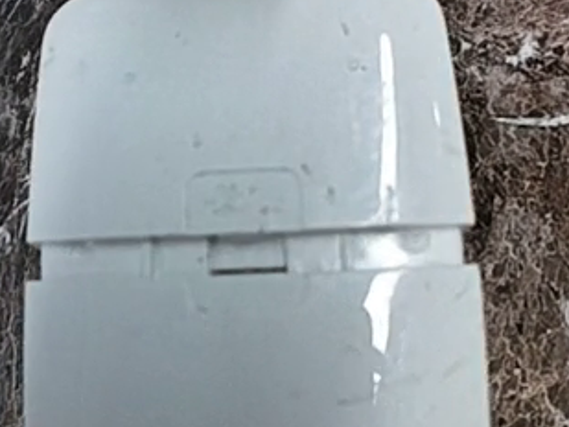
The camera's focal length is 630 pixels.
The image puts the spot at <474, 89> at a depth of 11 inches.
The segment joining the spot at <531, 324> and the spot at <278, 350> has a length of 8 inches.
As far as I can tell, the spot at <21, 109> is 17 inches from the camera.
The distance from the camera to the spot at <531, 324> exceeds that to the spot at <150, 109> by 7 inches.
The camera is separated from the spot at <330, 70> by 3 inches.
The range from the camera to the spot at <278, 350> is 3 inches.
